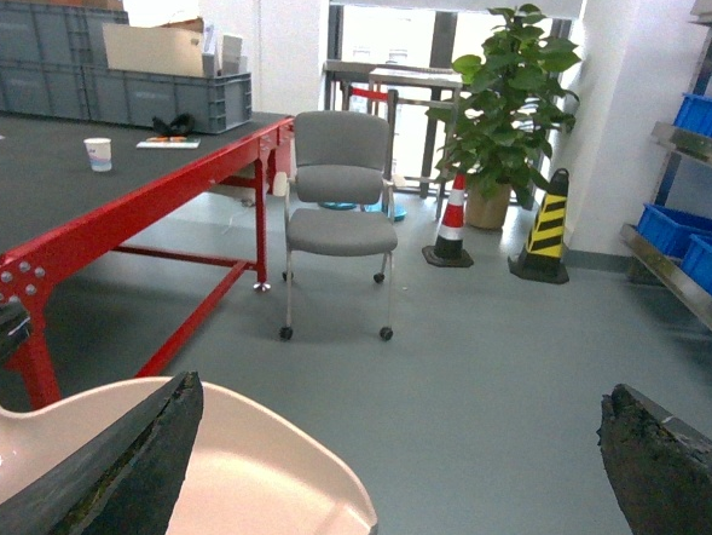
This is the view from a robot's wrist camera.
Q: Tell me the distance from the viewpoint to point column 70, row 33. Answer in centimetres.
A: 197.4 centimeters
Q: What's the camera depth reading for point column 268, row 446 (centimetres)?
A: 27.8 centimeters
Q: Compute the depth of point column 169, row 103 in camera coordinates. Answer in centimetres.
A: 200.7 centimeters
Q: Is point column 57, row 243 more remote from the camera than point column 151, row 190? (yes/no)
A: No
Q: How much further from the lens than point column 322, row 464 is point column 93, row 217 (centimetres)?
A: 83.3 centimeters
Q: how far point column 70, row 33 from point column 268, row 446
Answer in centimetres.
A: 229.0 centimeters
